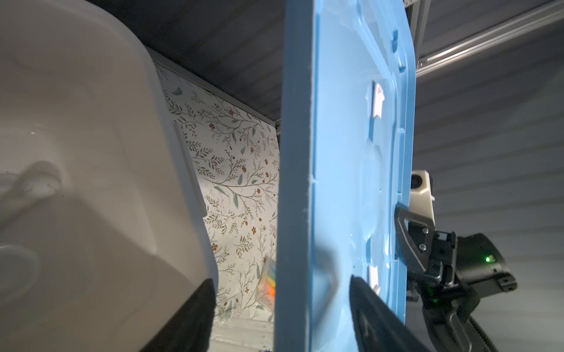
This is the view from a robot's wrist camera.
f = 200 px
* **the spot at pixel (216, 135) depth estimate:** 459mm.
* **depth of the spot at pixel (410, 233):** 239mm.
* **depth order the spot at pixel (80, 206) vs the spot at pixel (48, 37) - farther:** The spot at pixel (80, 206).
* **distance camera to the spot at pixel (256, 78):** 525mm.
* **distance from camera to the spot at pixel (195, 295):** 79mm.
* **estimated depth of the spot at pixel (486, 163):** 499mm.
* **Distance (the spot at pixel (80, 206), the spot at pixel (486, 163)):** 804mm.
